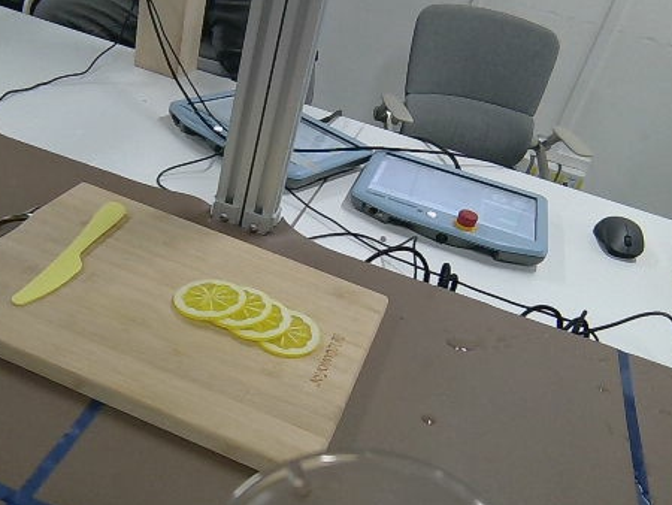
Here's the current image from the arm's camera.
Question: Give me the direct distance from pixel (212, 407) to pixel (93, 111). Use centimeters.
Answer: It's about 80.9cm.

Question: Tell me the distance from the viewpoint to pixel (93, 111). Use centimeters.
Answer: Maybe 113.4cm.

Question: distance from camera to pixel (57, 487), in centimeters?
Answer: Looks like 40.6cm.

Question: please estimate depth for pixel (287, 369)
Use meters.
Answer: Roughly 0.526m.

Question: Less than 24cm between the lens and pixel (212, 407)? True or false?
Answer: False

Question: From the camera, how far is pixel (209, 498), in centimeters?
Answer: That's 42.9cm.

